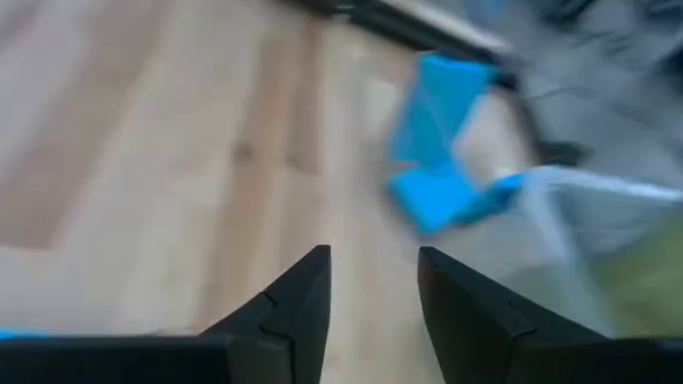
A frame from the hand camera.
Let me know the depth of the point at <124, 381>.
From the viewpoint of this photo, the point at <124, 381> is 37 mm away.
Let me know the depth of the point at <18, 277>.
From the viewpoint of this photo, the point at <18, 277> is 198 mm away.
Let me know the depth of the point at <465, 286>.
From the viewpoint of this photo, the point at <465, 286> is 78 mm away.
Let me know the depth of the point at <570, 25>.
From the viewpoint of this photo, the point at <570, 25> is 4557 mm away.
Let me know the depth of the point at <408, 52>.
From the viewpoint of this photo, the point at <408, 52> is 538 mm away.
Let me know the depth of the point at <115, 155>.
From the viewpoint of this photo, the point at <115, 155> is 260 mm away.
